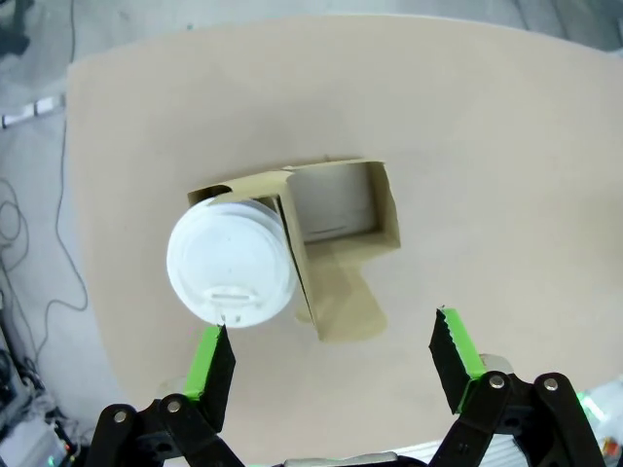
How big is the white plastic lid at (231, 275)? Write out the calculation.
Real span ≈ 8.3 cm
Opposite edges: (214, 205), (244, 326)
Span in pixels = √((244 − 214)² + (326 − 205)²) = 125 px
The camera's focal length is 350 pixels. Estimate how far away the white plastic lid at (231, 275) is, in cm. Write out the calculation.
Distance from the camera = focal length × real span ÷ span in pixels = 350 × 8.3 ÷ 125 = 23.2 cm
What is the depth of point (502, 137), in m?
0.391
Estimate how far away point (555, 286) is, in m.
0.429
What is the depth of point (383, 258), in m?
0.410
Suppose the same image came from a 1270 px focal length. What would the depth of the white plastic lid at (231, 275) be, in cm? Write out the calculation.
Distance from the camera = focal length × real span ÷ span in pixels = 1270 × 8.3 ÷ 125 = 84.3 cm
